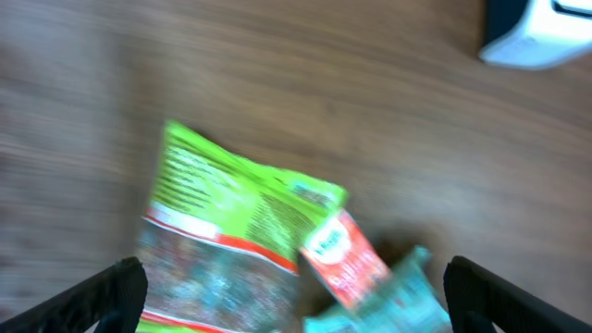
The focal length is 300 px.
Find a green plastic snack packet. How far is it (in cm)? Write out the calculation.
Pixel: (235, 212)
Opposite edges: (146, 222), (296, 281)
Size in the image = √((296 − 146)² + (281 − 222)²) = 161 px
Real size ≈ 11.8 cm
Depth = focal length × real size / size in the image = 300 × 11.8 / 161 = 22.0 cm
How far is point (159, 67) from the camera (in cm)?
23.4
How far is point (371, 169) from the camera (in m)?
0.283
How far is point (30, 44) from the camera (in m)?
0.212
